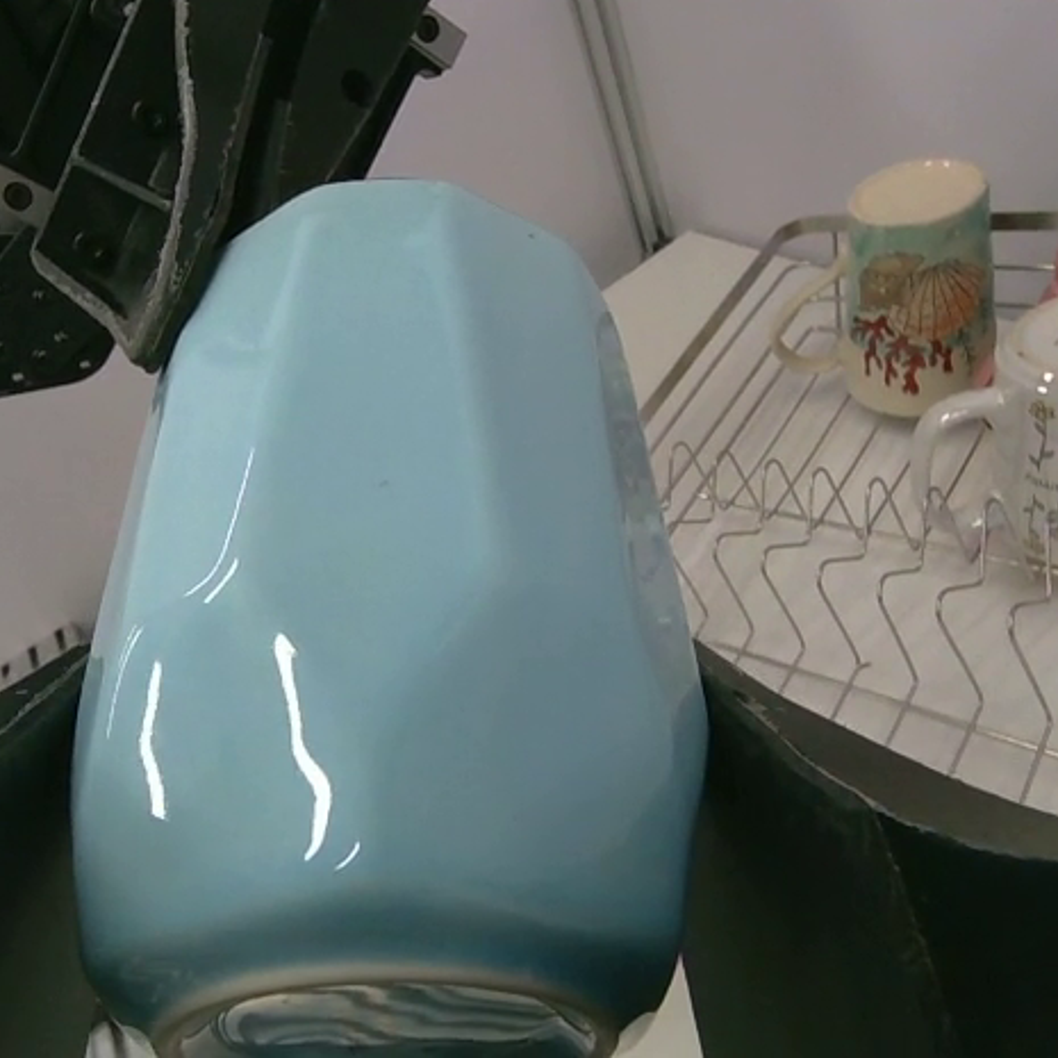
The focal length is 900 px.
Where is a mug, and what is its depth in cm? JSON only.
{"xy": [915, 260], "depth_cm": 52.0}
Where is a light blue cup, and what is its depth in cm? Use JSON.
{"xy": [390, 756], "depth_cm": 7.8}
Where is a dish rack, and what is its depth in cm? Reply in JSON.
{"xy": [993, 665], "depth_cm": 47.4}
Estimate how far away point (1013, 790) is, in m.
0.427
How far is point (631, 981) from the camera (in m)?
0.082
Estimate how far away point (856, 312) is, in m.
0.573
